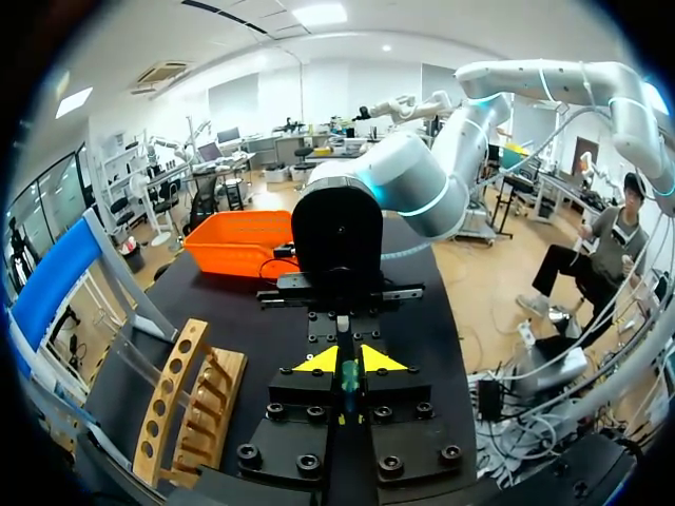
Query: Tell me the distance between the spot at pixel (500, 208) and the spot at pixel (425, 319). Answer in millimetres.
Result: about 3331 millimetres
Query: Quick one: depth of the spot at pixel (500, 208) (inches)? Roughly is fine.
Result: about 107 inches
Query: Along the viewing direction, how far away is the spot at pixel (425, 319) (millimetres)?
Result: about 355 millimetres
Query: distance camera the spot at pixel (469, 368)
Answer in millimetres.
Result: about 980 millimetres
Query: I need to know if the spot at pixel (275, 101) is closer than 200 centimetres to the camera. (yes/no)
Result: no
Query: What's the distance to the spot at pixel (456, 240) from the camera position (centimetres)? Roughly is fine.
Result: about 199 centimetres
